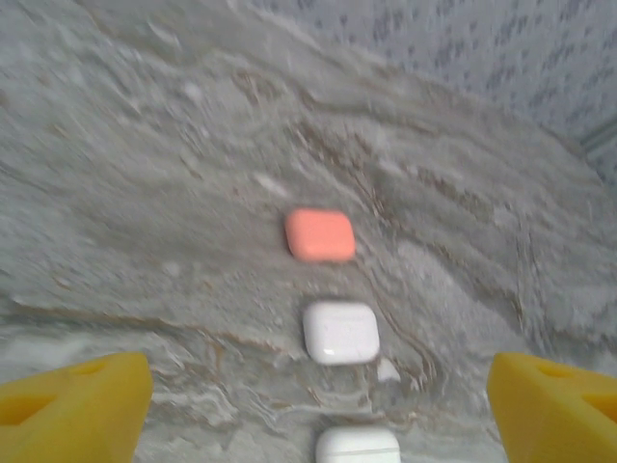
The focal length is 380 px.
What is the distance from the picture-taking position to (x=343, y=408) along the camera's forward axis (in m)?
0.264

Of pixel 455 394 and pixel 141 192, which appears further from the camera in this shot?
pixel 455 394

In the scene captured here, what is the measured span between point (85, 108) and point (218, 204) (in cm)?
12.0

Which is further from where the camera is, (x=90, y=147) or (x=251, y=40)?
(x=251, y=40)

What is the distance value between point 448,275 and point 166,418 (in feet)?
0.933

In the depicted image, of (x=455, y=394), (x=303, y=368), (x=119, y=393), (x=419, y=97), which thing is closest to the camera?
(x=119, y=393)

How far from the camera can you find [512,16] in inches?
20.21

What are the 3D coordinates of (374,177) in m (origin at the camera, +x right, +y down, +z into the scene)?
(0.071, -0.056, 0.395)

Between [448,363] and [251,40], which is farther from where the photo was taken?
[251,40]

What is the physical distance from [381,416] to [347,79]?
0.368 meters

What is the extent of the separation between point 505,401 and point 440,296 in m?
0.289

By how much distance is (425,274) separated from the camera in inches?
14.33

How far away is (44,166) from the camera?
0.805 feet

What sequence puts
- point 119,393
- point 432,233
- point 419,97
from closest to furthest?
point 119,393 → point 432,233 → point 419,97

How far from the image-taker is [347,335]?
0.270m

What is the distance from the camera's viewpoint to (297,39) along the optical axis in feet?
1.476

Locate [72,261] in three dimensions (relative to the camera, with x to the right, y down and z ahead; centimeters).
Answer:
(-14.2, 1.8, 22.7)

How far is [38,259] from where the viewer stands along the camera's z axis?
0.219m

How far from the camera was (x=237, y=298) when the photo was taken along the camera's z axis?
0.265m

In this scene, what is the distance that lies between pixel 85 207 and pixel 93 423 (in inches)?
8.39

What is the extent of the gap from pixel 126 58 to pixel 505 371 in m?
0.354

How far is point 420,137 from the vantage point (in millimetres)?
473

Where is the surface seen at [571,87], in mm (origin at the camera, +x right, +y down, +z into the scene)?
(455, -248, 644)
